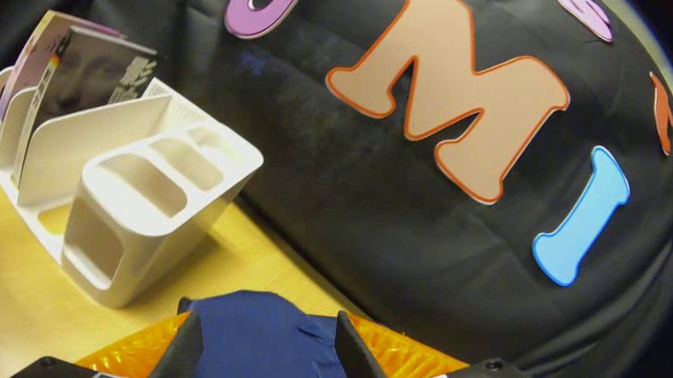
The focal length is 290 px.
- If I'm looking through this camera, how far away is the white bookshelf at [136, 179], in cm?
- 22.7 cm
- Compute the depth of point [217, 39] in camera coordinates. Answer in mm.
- 484 mm
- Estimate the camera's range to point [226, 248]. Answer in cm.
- 44.5 cm
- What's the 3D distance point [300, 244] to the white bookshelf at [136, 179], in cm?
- 39.4 cm
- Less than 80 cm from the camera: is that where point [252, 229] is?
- yes
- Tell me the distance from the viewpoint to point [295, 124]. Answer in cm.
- 49.8 cm
